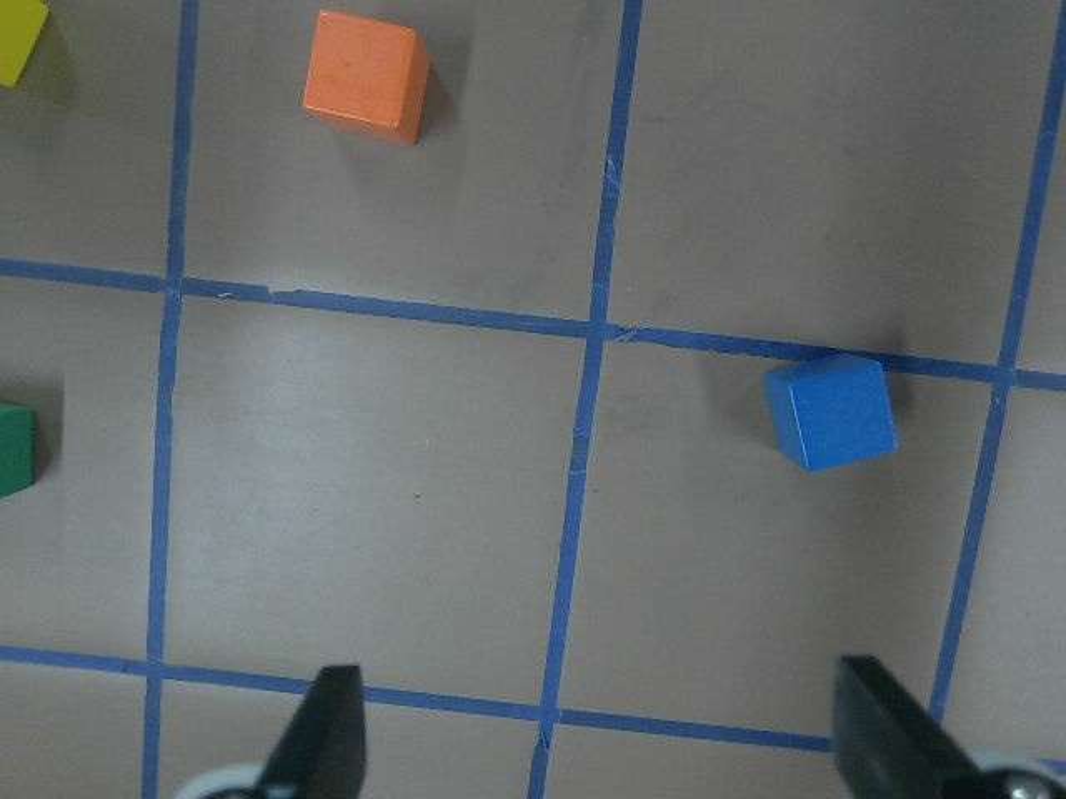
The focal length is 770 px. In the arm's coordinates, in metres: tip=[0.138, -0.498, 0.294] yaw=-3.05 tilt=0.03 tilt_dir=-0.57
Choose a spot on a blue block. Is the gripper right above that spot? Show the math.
Blue block: pixel (830, 406)
Where the gripper would land: (570, 460)
Error right in the picture ≈ 0.133 m
Error up in the picture ≈ 0.035 m
Picture right, in the arm's axes = (cos(yaw), sin(yaw)) = (cos(-3.05), sin(-3.05)) = (-0.996, -0.091)
Picture up, in the arm's axes = (-sin(yaw), cos(yaw)) = (0.091, -0.996)
Move = error right × picture right + error up × picture up = 0.133 × (-0.996, -0.091) + 0.035 × (0.091, -0.996) = (-0.129, -0.047) m
Target = tip + move = (0.138, -0.498) + (-0.129, -0.047) = (0.009, -0.545) m
Length of the move = √((-0.129)² + (-0.047)²) = 0.137 m
Lined up (within 0.02 m)? 0.137 ≥ 0.02, so no
